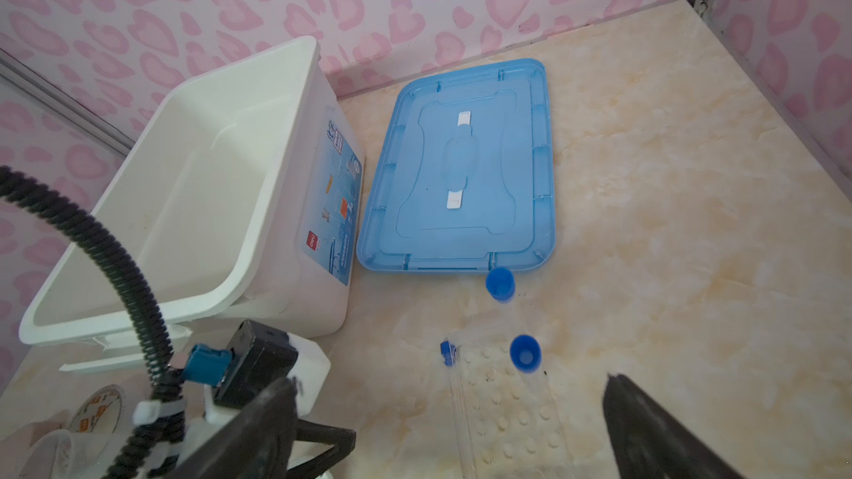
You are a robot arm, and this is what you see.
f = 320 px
Suppose a sound pulse were emitted from the camera. Which would it hit later, the blue lid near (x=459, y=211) or the blue cap near (x=500, y=280)?
a) the blue cap b) the blue lid
b) the blue lid
After exchanging the positions of the blue cap near (x=500, y=280) and the blue lid, would the camera see the blue lid as the more distant of the two?
a) yes b) no
b) no
